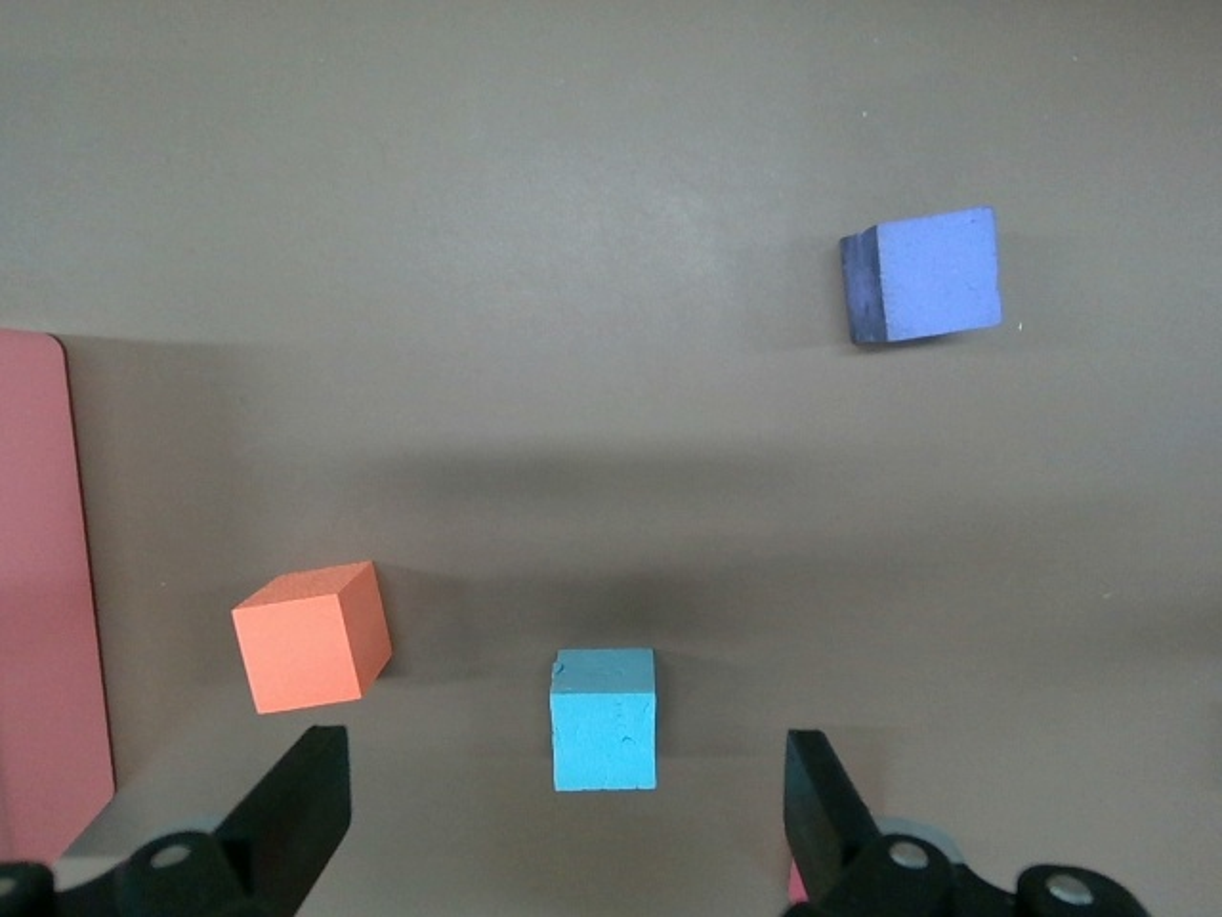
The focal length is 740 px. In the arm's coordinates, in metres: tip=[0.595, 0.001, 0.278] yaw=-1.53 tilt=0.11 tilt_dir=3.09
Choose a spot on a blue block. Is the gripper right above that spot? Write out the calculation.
Blue block: at (919, 276)
Going straight down, the gripper lands at: (604, 477)
Offset right in the image ~ 0.161 m
Offset up in the image ~ 0.113 m
Image right, in the arm's axes = (cos(yaw), sin(yaw)) = (cos(-1.53), sin(-1.53)) = (0.041, -0.999)
Image up, in the arm's axes = (-sin(yaw), cos(yaw)) = (0.999, 0.041)
Move = offset right * image right + offset up * image up = 0.161 * (0.041, -0.999) + 0.113 * (0.999, 0.041) = (0.119, -0.156) m
Target = tip + move = (0.595, 0.001) + (0.119, -0.156) = (0.714, -0.155) m
Length of the move = sqrt(0.119**2 + (-0.156)**2) = 0.196 m
Lined up (within 0.02 m)? 0.196 >= 0.02, so no
